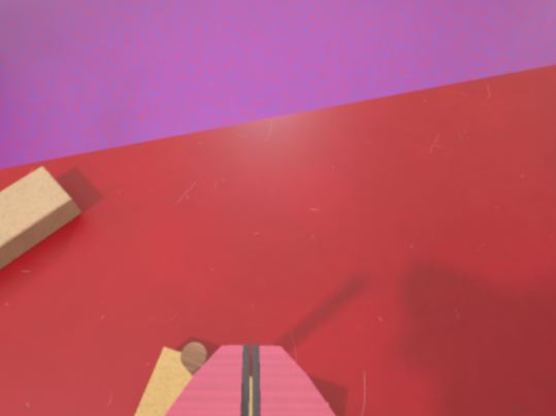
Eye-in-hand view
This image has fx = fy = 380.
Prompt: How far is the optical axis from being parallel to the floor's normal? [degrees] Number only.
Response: 33

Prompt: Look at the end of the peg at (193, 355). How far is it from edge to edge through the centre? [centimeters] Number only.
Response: 0.7

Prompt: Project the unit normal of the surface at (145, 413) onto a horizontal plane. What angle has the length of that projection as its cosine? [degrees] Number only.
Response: 90

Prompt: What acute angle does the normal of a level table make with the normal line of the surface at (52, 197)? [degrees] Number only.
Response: 0

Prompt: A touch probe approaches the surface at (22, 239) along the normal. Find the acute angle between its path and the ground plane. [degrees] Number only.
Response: 1

